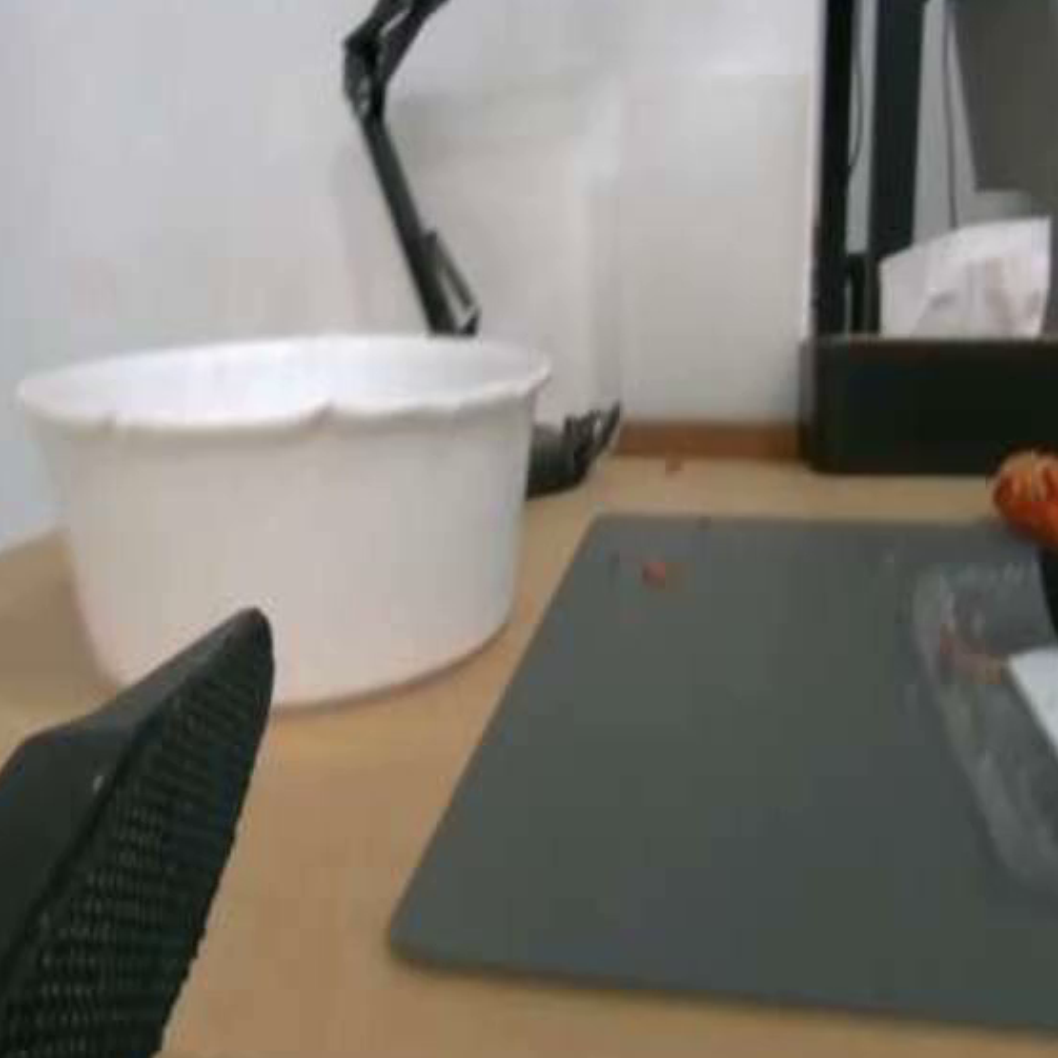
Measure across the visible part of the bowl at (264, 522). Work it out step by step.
Actual size ≈ 18.6 cm
Edges: (68, 539), (524, 501)
Size in the image = √((524 - 68)² + (539 - 501)²) = 458 px
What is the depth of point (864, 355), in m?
0.698
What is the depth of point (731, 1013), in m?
0.219
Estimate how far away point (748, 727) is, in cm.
35.0
